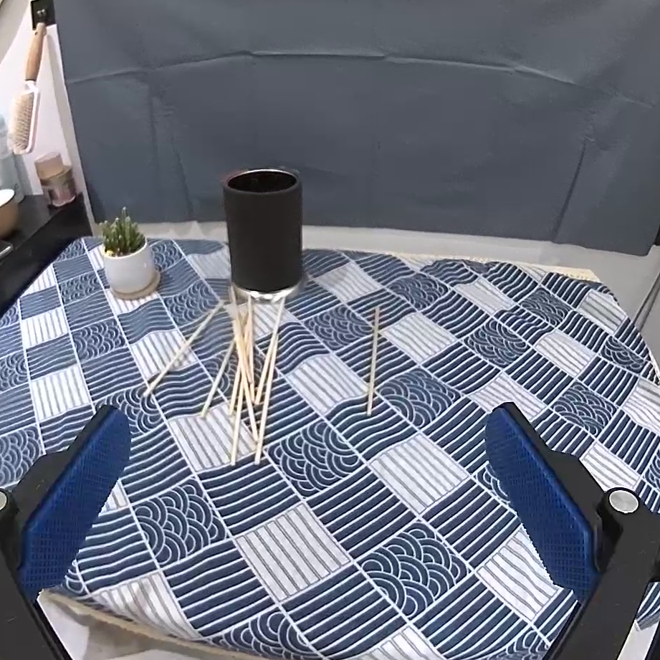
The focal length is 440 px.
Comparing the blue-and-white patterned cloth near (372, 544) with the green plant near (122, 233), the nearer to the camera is the blue-and-white patterned cloth.
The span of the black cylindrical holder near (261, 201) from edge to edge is 0.098 m.
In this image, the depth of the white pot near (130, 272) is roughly 0.599 m.
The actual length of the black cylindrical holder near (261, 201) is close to 0.176 m.
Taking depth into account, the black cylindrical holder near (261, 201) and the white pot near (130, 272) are 0.221 m apart.
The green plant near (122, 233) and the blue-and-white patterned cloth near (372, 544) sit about 0.507 m from each other.
